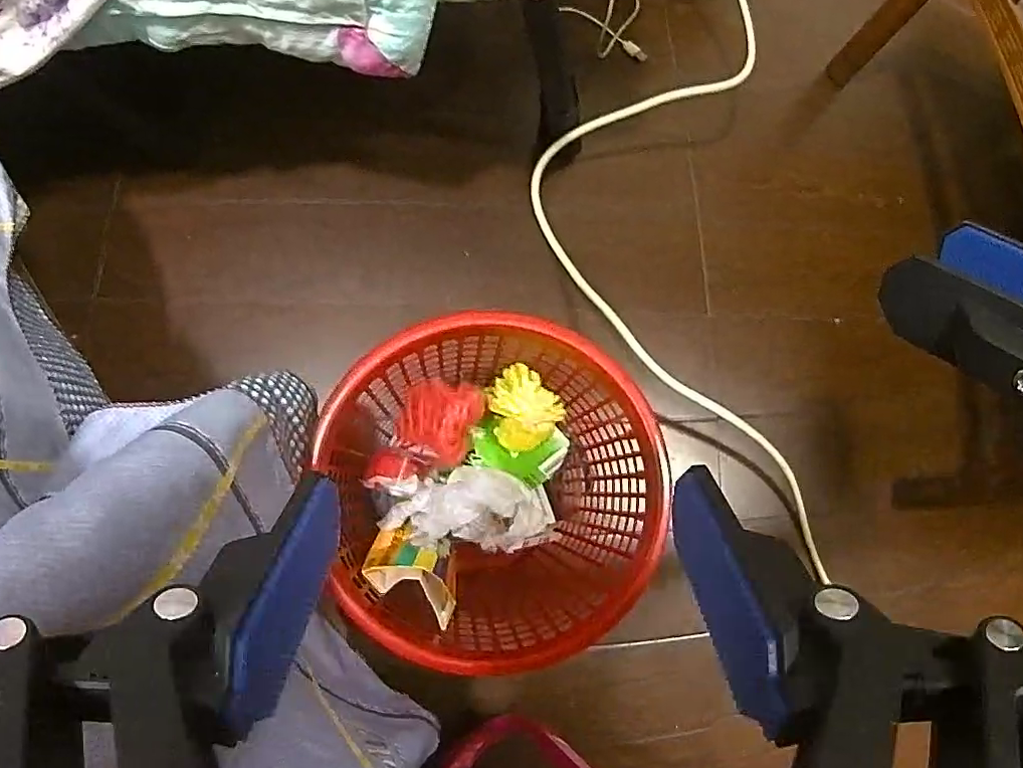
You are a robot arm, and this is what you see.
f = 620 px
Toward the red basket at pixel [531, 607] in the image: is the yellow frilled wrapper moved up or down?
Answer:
down
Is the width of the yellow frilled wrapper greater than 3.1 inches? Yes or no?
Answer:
No
